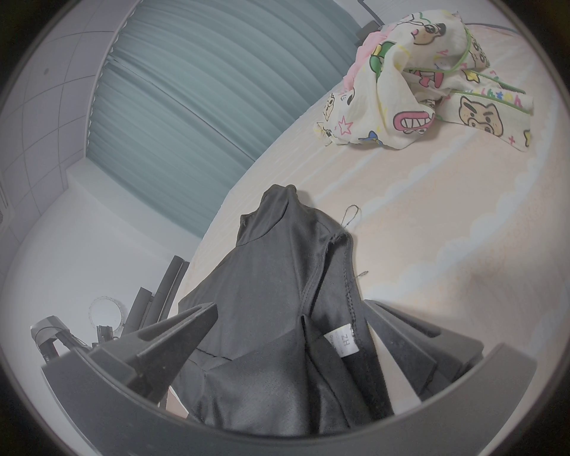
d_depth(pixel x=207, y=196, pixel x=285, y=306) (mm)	1718
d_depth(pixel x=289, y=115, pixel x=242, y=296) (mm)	1016
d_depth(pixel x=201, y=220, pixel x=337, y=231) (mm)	2003
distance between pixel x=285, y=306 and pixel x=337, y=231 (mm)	88
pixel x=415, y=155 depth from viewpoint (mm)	120
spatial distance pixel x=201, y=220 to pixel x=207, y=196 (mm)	479
